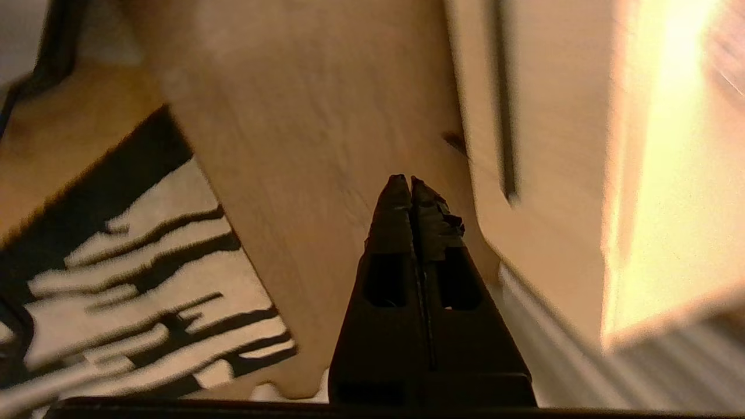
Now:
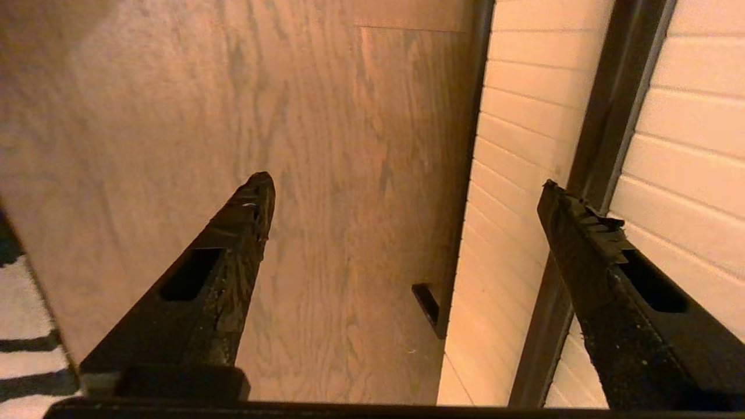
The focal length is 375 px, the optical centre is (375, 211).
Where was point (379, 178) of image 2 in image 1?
[397, 54]
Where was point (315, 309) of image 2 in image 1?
[378, 166]
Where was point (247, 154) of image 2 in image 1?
[307, 57]
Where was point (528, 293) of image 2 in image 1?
[493, 63]
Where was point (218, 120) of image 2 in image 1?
[284, 36]
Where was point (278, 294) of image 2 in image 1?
[350, 157]
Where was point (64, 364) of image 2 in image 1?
[230, 230]
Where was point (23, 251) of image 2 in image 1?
[194, 153]
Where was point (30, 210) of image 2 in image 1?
[192, 125]
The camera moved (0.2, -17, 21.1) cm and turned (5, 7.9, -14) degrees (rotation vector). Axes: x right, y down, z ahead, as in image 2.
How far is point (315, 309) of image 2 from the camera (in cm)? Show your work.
In image 1: (378, 166)
Lens distortion: small
Corrected for the turn = (378, 166) rotated by (-5, -7.9, 14) degrees = (334, 194)
Shift in y = 194 - 309 = -115 px
Pixels from centre = 194 - 211 = -17 px
Depth = (focal length * move down - pixels from centre * move ahead) / shift = (375 * (-17) - (-17) * 21.1) / (-115) = (-6375 - (-358.7)) / (-115) = -6016.3 / (-115) = 52.3 cm
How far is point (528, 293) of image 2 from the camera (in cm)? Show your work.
In image 1: (493, 63)
Lens distortion: small
Corrected for the turn = (493, 63) rotated by (-5, -7.9, 14) degrees = (462, 129)
Shift in y = 129 - 293 = -164 px
Pixels from centre = 129 - 211 = -82 px
Depth = (focal length * move down - pixels from centre * move ahead) / shift = (375 * (-17) - (-82) * 21.1) / (-164) = (-6375 - (-1730.2)) / (-164) = -4644.8 / (-164) = 28.3 cm
